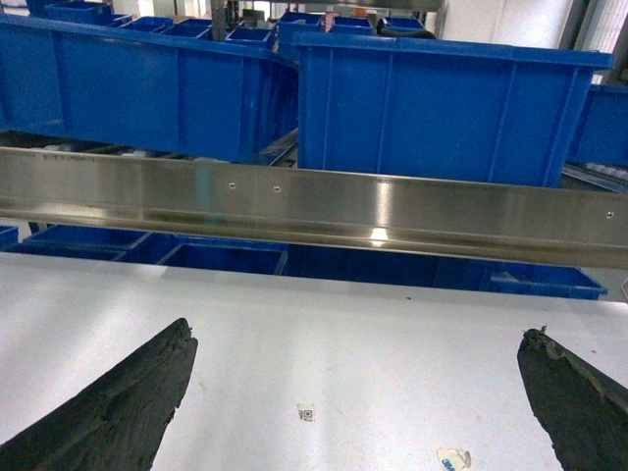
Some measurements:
Q: How much reach is still needed along the approach axis to get level with the blue bin at (449,110) in millimeters? Just the number.
A: 396
Q: Estimate the camera's range to the shiny steel rail at (442,220). (Unit: millimeters) Just the number.
A: 450
Q: Does the shiny steel rail at (442,220) appear on the left or right relative to the tool tip?
A: right
Q: How far must I translate sideways so my jaws align with the blue bin at (449,110) in millimeters?
A: 132 to the right
